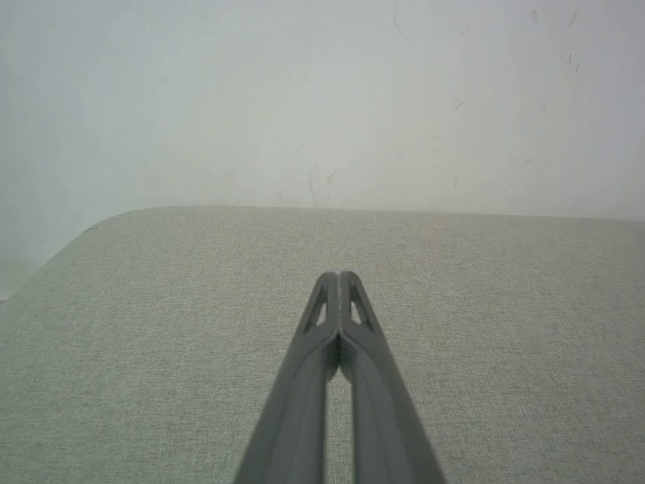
[INFO] farthest of the point at (13, 436) and the point at (610, 25): The point at (610, 25).
[INFO] farthest of the point at (196, 386) and the point at (609, 71): The point at (609, 71).
[INFO] farthest of the point at (639, 96) and the point at (132, 279): The point at (639, 96).
[INFO] the point at (76, 174) range from camera: 60.0 centimetres.
[INFO] direct distance the point at (610, 25)–the point at (196, 386): 68.9 centimetres.
[INFO] true distance the point at (609, 71) to the point at (13, 436): 79.6 centimetres.
